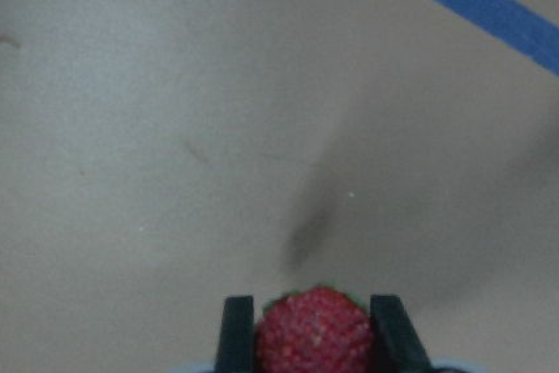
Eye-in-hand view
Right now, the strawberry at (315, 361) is 27 millimetres from the gripper tips.
